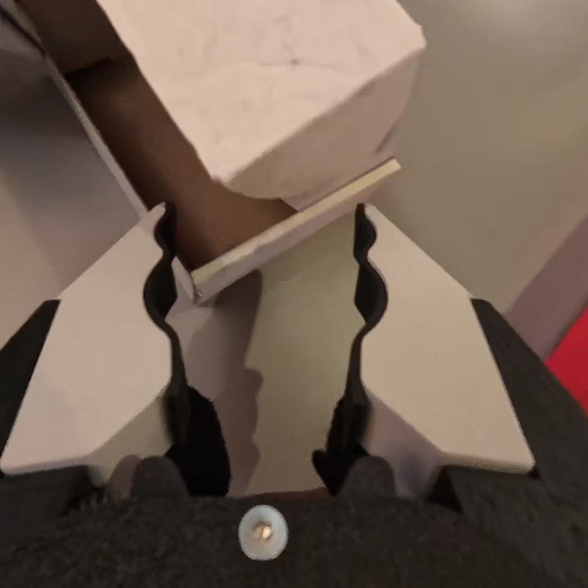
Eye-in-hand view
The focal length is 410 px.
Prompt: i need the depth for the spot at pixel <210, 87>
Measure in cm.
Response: Roughly 8.7 cm from the viewpoint.

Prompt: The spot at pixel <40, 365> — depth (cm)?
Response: 7.5 cm.

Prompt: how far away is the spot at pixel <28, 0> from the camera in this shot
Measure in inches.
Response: The spot at pixel <28, 0> sits about 6.2 in away.

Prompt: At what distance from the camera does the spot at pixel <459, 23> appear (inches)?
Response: Depth: 10.8 in.

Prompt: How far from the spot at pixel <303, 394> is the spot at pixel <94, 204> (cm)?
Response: ~14.0 cm

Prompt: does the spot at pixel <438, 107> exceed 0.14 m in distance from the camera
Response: yep

